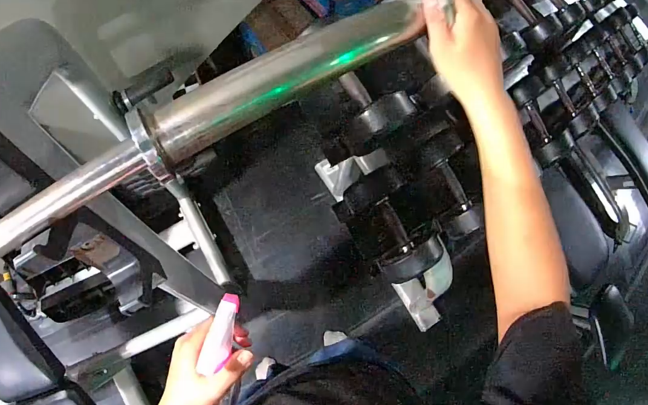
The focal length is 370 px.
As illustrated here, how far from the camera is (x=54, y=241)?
0.785 feet

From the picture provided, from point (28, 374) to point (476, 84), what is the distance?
1.075 meters

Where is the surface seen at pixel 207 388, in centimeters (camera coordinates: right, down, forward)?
(-11.1, 19.6, 33.8)

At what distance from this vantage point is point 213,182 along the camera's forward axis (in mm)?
1573

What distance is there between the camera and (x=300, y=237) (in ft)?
4.802

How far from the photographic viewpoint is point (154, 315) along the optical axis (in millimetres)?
1302

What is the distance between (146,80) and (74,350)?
120.9cm

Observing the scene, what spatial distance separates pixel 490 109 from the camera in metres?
0.325

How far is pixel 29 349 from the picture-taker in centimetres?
63.8

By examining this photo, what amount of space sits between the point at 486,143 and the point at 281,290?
1.213 metres

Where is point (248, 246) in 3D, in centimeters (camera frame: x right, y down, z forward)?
(-30.1, 18.0, 146.9)

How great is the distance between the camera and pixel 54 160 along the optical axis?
1.038 ft

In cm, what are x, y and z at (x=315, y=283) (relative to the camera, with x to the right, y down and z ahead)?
(-2.7, 31.3, 141.5)

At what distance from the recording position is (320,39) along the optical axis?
298 mm

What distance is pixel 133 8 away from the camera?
727 mm
